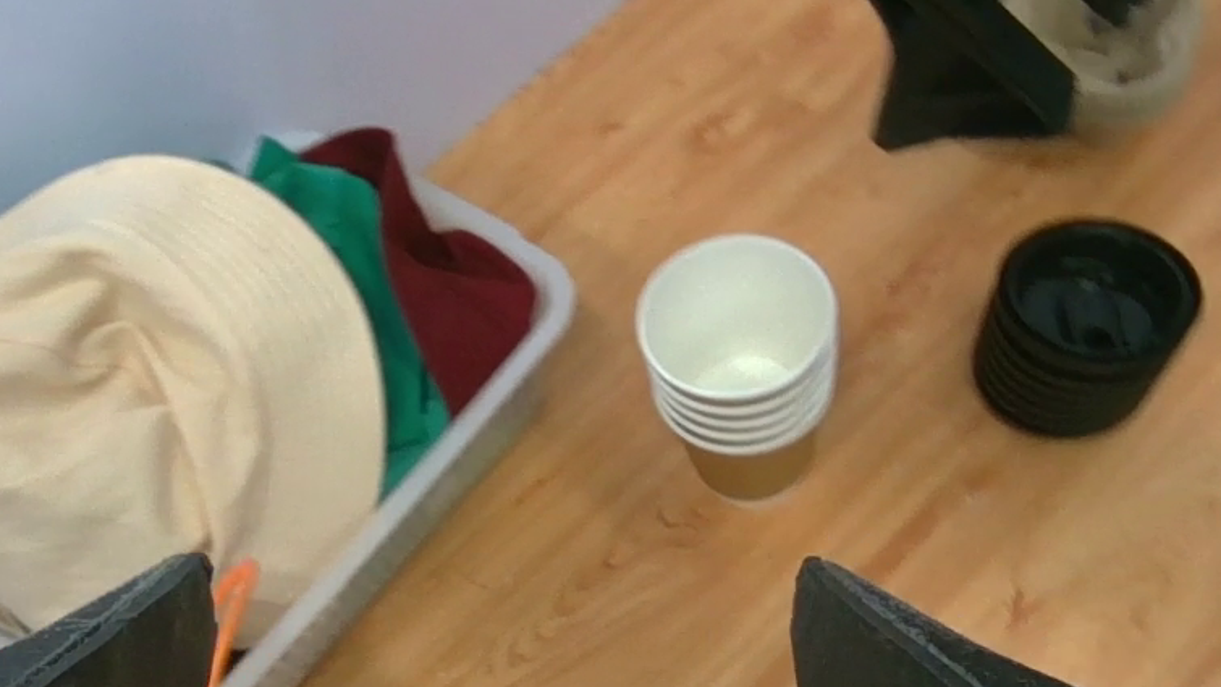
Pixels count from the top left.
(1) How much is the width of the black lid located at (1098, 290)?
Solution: 82 mm.
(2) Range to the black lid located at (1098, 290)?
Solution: 519 mm.
